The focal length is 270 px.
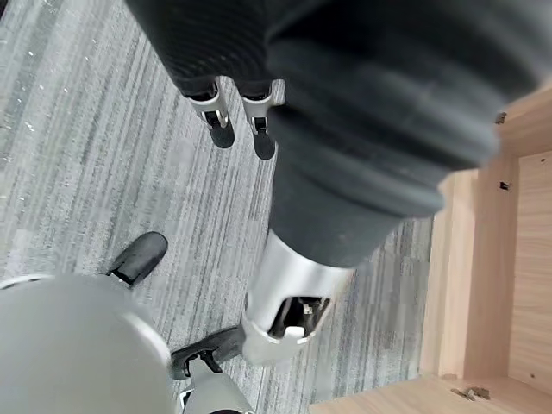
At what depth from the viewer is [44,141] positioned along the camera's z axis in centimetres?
46.6

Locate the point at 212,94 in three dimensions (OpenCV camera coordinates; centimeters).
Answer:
(-3.0, -5.6, 11.8)

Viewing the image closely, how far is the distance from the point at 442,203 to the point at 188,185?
549 millimetres

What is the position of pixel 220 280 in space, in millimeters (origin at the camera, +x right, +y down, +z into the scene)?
(-130, 124, 574)

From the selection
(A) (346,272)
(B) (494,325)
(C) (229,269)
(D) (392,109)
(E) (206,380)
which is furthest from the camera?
(B) (494,325)

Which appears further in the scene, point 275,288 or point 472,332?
point 472,332

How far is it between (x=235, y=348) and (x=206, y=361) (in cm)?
6.0

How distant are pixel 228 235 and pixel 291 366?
337 millimetres

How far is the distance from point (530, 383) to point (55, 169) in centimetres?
119.8

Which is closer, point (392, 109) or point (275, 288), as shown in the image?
point (392, 109)

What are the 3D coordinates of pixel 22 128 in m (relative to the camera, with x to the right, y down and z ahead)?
(-0.438, -0.159, 0.454)

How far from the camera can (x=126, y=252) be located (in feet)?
1.648

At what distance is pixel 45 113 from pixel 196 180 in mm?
271

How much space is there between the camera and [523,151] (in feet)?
2.611

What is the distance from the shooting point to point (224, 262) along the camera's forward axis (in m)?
0.580

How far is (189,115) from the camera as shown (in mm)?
562

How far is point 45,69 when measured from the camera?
46.8 centimetres

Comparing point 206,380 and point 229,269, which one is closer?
point 206,380

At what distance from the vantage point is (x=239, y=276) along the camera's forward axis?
591 mm

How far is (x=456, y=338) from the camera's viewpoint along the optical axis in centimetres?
67.6

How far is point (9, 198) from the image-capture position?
446 mm

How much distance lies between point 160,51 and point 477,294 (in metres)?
0.905

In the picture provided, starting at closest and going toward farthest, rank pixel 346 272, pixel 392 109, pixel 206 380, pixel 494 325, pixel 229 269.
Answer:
pixel 392 109 < pixel 346 272 < pixel 206 380 < pixel 229 269 < pixel 494 325
